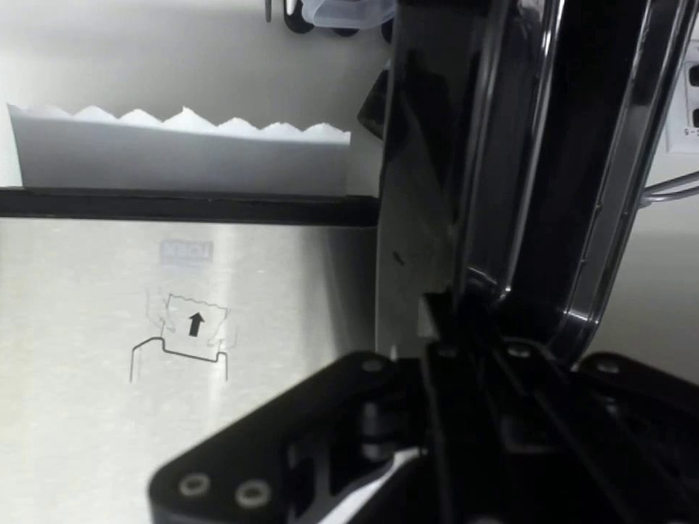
Prompt: quick q: the surface at (302,217) under 19 in from the cam? Reply YES or NO.
Response: YES.

Prompt: What's the distance from my viewpoint to the surface at (638,268)? Give it in inches. Just the number.
Response: 18.3

Prompt: In terms of distance to the camera, which is greater: the surface at (54,164) or the surface at (123,493)?
Response: surface at (54,164)

Prompt: Could you estimate how far the surface at (357,319) is from the camera? Give it in inches. Just the number.
Response: 10.2

Prompt: Camera-to-surface at (207,241) range? Give it in inches. Just the number.
Response: 10.0

Prompt: What's the camera's distance to the surface at (678,148)? Give it in inches. Just the number.
Response: 18.5

